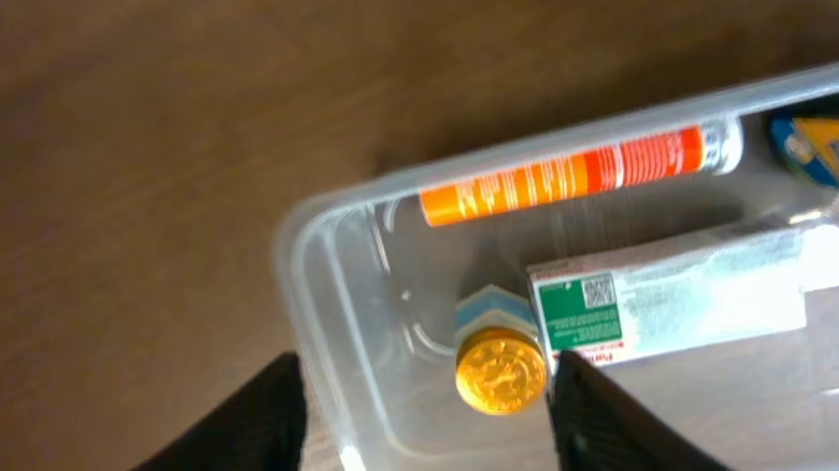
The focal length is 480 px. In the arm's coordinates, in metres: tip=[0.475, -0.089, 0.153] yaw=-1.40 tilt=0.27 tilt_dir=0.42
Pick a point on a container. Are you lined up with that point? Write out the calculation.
Container: at (782, 399)
Where the gripper would land: (450, 228)
Offset right in the image ≈ 0.185 m
Offset up in the image ≈ -0.102 m
Image right, in the arm's axes = (cos(yaw), sin(yaw)) = (cos(-1.40), sin(-1.40)) = (0.170, -0.985)
Image up, in the arm's axes = (-sin(yaw), cos(yaw)) = (0.985, 0.170)
Move = offset right · image right + offset up · image up = 0.185 · (0.170, -0.985) + (-0.102) · (0.985, 0.170) = (-0.069, -0.200) m
Goal = tip + move = (0.475, -0.089) + (-0.069, -0.200) = (0.406, -0.289) m
Distance to move = √((-0.069)² + (-0.200)²) = 0.212 m
Lined up (within 0.02 m)? 0.212 ≥ 0.02, so no
